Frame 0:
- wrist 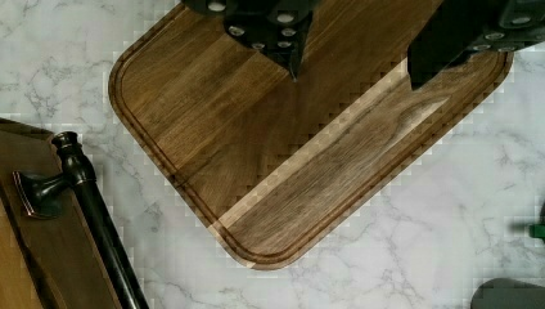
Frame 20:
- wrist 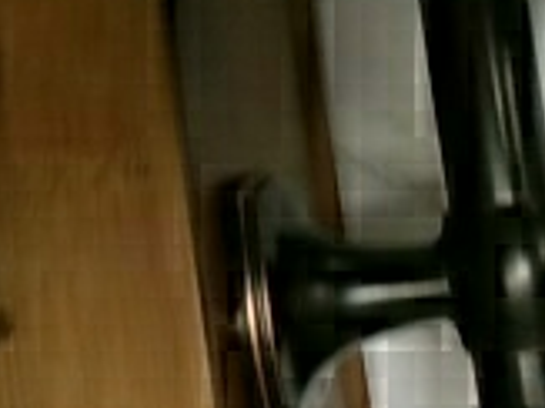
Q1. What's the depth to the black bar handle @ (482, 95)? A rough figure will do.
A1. Around 19 centimetres.

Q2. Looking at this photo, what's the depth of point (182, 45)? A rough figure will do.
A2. Estimated at 17 centimetres.

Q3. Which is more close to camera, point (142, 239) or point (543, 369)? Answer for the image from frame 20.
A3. Point (142, 239) is the nearer one.

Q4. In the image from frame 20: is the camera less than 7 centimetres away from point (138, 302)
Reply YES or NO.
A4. NO

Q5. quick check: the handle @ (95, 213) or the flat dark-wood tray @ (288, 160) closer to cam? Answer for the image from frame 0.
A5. Should be the handle.

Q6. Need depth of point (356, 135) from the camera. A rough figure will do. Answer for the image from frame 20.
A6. Somewhere near 28 centimetres.

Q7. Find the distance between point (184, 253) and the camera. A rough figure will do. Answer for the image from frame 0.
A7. The camera is 45 centimetres from point (184, 253).

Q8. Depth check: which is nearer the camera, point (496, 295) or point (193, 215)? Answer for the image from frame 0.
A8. It looks like point (496, 295) is nearer.

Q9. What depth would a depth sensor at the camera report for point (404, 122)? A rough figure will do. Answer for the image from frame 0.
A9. Roughly 44 centimetres from the viewpoint.

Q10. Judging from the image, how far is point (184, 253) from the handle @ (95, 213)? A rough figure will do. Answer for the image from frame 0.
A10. Around 11 centimetres, point to point.

